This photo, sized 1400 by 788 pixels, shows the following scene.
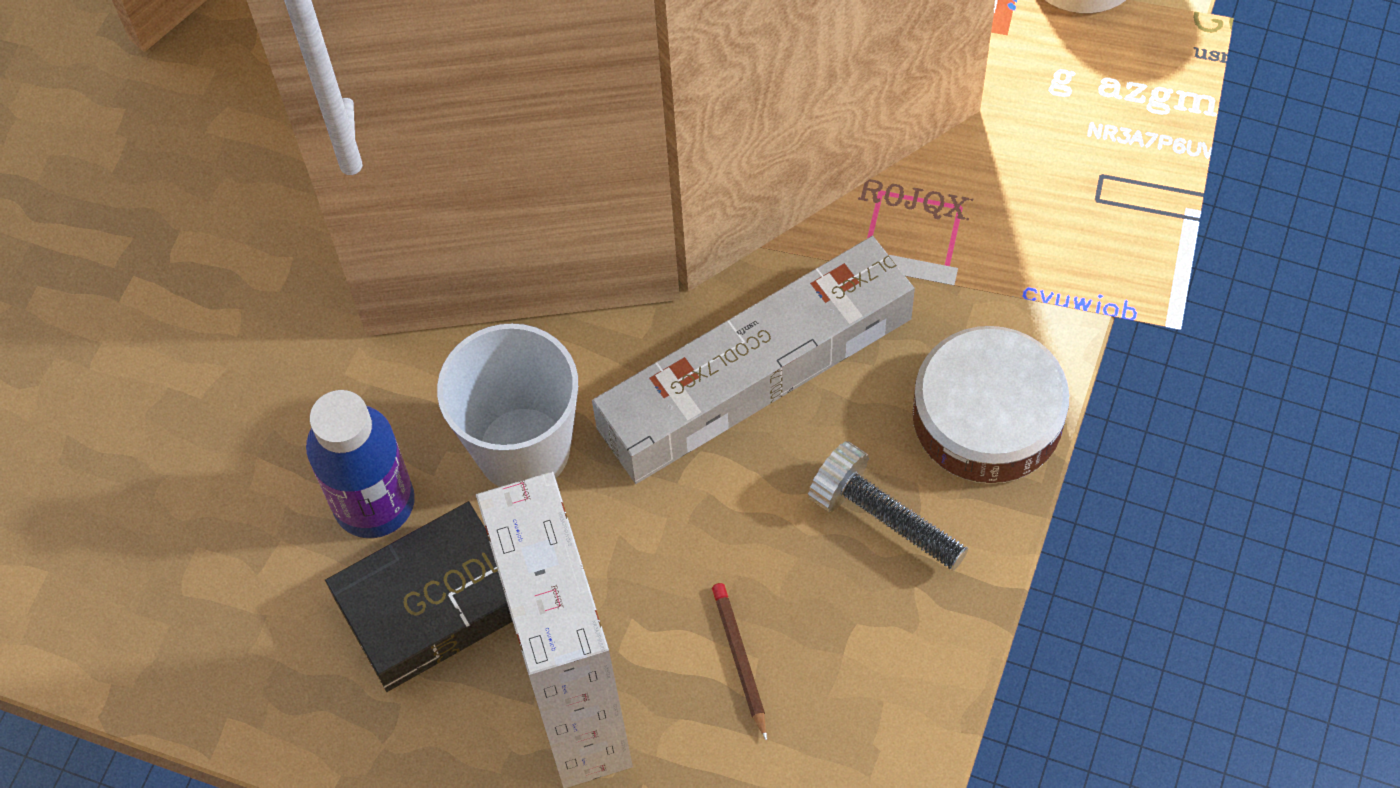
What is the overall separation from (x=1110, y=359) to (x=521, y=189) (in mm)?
1091

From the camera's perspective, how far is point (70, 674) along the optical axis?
121.0cm

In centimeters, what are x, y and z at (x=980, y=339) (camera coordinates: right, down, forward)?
(15.7, -3.0, 124.3)

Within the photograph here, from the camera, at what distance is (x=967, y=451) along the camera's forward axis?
3.983ft

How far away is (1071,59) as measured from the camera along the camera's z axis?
136.6cm

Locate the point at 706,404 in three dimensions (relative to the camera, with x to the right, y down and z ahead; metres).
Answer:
(0.004, 0.006, 1.226)

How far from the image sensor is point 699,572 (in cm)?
122.4

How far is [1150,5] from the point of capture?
4.534 feet

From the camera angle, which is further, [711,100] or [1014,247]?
[1014,247]

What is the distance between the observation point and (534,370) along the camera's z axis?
1.234 m

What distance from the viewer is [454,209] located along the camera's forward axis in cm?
118.1

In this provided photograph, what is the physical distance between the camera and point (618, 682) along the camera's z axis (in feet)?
3.928

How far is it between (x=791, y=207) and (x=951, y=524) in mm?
211

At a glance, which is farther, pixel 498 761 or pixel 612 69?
pixel 498 761

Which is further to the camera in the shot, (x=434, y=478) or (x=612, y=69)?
(x=434, y=478)

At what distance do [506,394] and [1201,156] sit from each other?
44.0 cm

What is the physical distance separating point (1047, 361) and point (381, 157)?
15.10 inches
